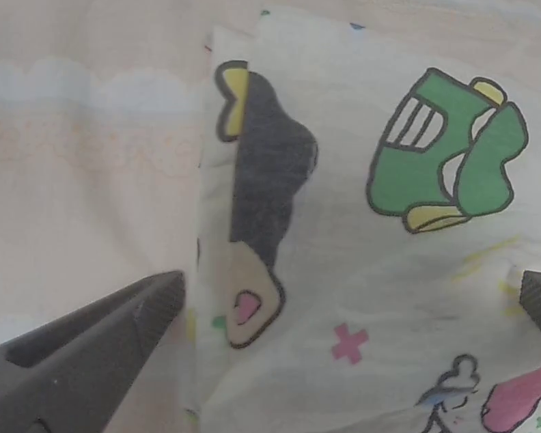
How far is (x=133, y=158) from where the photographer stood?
0.331ft

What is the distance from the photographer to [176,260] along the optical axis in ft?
0.31

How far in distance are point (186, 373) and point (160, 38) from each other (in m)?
0.10

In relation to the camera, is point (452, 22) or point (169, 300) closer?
point (169, 300)

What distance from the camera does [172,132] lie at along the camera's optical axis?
10.4 cm

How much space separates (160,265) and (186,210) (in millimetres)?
16

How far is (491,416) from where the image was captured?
0.08 metres

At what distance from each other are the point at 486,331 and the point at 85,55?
147 millimetres

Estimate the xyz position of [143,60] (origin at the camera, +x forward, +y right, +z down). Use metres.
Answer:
(0.109, -0.044, -0.049)

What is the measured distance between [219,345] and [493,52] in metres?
0.17

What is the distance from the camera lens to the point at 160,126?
104 millimetres

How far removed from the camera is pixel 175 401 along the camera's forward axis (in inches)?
3.42

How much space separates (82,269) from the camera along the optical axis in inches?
3.63

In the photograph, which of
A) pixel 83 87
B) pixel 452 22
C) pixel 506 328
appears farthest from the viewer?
pixel 452 22

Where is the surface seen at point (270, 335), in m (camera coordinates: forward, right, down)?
(0.083, 0.000, 0.027)

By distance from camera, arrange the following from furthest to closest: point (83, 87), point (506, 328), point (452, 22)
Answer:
point (452, 22) → point (83, 87) → point (506, 328)

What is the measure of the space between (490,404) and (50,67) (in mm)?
165

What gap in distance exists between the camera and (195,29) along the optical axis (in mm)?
115

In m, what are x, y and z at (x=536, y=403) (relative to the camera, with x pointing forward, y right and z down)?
(0.083, 0.071, 0.060)

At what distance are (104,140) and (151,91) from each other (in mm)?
21

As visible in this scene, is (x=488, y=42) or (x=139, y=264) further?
(x=488, y=42)

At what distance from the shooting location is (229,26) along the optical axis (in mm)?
117
